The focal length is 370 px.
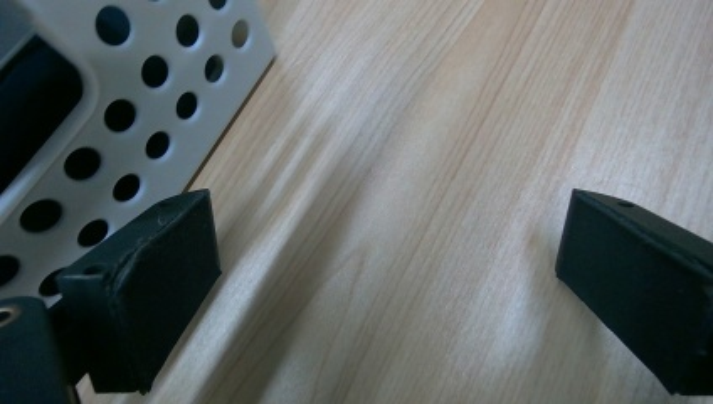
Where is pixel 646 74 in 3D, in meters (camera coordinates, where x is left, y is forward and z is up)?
(-0.093, 0.116, 0.041)

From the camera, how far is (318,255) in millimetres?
112

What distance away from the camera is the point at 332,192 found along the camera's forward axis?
119 mm

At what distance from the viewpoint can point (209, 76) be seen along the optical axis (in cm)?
11.8

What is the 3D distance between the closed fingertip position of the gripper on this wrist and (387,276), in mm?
16

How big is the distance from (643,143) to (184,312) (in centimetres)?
13.1

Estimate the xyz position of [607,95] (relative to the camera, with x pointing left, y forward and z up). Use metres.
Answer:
(-0.080, 0.115, 0.034)

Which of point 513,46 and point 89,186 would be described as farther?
point 513,46

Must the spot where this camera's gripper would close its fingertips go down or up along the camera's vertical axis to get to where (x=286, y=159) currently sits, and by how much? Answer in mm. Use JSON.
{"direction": "up", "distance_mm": 22}

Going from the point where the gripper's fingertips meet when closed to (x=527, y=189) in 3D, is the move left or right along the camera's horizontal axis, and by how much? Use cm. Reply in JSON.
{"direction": "right", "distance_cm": 4.1}

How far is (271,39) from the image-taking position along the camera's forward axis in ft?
0.444

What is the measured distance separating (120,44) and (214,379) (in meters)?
0.091

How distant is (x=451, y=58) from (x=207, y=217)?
99mm

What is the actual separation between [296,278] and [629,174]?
10.2 centimetres

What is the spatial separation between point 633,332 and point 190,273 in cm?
8.9

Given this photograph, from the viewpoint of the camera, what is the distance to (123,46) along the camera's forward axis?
0.285 ft

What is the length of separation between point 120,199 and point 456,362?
10.3cm

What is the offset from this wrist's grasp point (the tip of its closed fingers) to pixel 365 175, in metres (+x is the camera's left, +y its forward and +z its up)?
(0.007, 0.005, 0.016)

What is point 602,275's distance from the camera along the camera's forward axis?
0.075m

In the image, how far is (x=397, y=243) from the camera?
0.358 feet

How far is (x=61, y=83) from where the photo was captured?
0.078 m

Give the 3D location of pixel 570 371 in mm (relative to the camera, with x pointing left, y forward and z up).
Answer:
(-53, 90, -42)

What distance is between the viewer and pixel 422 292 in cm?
10.3

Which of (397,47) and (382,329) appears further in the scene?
(397,47)

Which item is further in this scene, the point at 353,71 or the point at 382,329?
the point at 353,71
